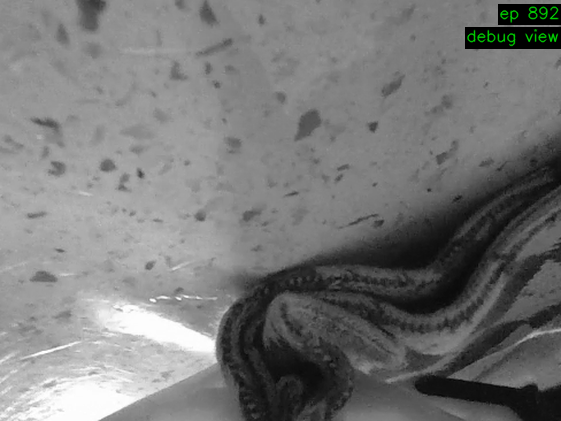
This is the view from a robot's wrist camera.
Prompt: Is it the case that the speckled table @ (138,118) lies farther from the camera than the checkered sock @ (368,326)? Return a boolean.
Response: False

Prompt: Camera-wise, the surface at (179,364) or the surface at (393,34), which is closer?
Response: surface at (393,34)

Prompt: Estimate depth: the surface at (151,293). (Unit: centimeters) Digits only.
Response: 6.9

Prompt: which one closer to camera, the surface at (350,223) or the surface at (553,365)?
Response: surface at (350,223)

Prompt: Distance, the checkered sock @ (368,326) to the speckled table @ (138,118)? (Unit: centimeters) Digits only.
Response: 5.4

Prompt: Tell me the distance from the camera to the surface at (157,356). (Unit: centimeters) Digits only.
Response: 8.2

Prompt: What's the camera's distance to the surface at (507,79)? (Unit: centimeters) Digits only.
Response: 6.5

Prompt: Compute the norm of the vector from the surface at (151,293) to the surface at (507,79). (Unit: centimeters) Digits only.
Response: 6.2

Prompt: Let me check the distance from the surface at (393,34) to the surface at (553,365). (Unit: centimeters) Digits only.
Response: 24.3

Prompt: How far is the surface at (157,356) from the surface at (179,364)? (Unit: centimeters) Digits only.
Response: 0.6

